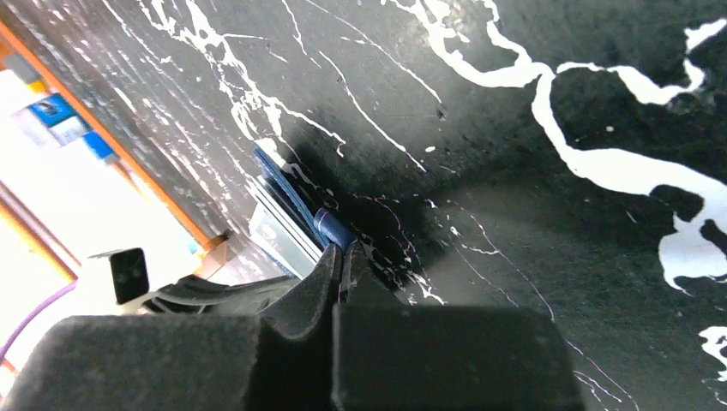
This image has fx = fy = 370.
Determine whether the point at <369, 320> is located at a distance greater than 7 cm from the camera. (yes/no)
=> No
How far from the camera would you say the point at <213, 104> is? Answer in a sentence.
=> The z-distance from the camera to the point at <213, 104> is 21.9 cm.
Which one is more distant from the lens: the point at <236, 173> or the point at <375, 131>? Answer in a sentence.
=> Looking at the point at <236, 173> and the point at <375, 131>, the one further back is the point at <236, 173>.
